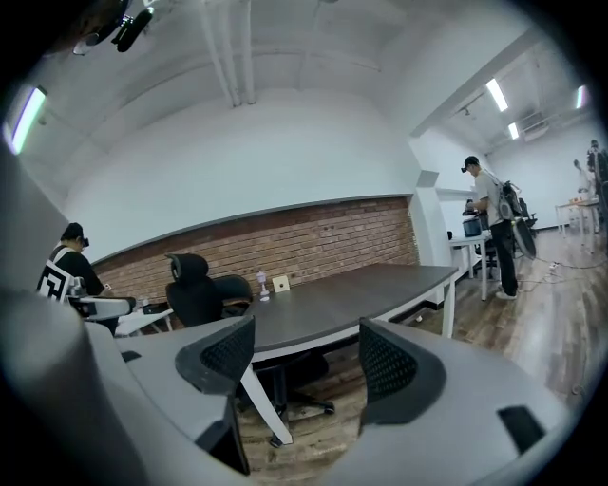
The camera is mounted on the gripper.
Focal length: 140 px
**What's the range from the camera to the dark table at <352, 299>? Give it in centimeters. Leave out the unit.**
64.7

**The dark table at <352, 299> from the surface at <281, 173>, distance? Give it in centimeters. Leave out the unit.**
114.1

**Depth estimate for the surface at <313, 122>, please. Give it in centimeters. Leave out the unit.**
133.8

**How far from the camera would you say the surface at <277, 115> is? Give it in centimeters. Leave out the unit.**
127.9

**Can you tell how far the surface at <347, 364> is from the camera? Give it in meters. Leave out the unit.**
0.962

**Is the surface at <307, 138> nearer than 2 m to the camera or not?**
Yes

